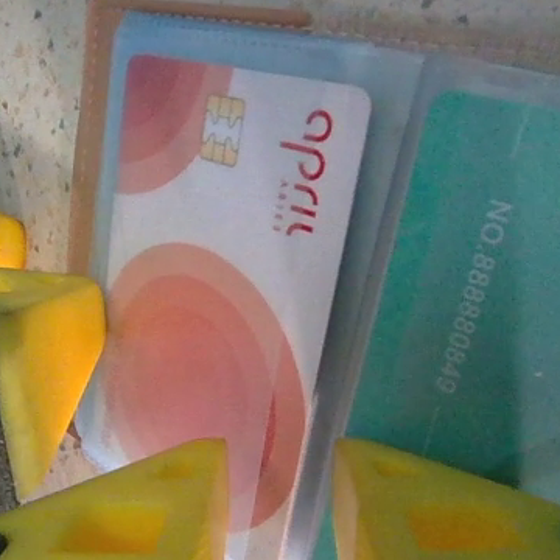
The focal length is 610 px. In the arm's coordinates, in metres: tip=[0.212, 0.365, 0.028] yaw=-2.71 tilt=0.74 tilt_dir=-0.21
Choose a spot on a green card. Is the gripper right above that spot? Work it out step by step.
Green card: at (518, 330)
Going straight down, the gripper lands at: (307, 453)
Error right in the picture ≈ 0.034 m
Error up in the picture ≈ 0.023 m
Picture right, in the arm's axes = (cos(yaw), sin(yaw)) = (cos(-2.71), sin(-2.71)) = (-0.908, -0.418)
Picture up, in the arm's axes = (-sin(yaw), cos(yaw)) = (0.418, -0.908)
Move = error right * picture right + error up * picture up = 0.034 * (-0.908, -0.418) + 0.023 * (0.418, -0.908) = (-0.021, -0.035) m
Goal = tip + move = (0.212, 0.365) + (-0.021, -0.035) = (0.191, 0.330) m
Length of the move = sqrt((-0.021)^2 + (-0.035)^2) = 0.041 m
Lined up (within 0.02 m)? 0.041 >= 0.02, so no
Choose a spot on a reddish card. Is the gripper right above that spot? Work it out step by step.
Reddish card: at (223, 330)
Going straight down, the gripper lands at: (307, 453)
Error right in the picture ≈ -0.017 m
Error up in the picture ≈ 0.019 m
Picture right, in the arm's axes = (cos(yaw), sin(yaw)) = (cos(-2.71), sin(-2.71)) = (-0.908, -0.418)
Picture up, in the arm's axes = (-sin(yaw), cos(yaw)) = (0.418, -0.908)
Move = error right * picture right + error up * picture up = -0.017 * (-0.908, -0.418) + 0.019 * (0.418, -0.908) = (0.023, -0.010) m
Goal = tip + move = (0.212, 0.365) + (0.023, -0.010) = (0.235, 0.355) m
Length of the move = sqrt(0.023^2 + (-0.010)^2) = 0.025 m
Lined up (within 0.02 m)? 0.025 >= 0.02, so no
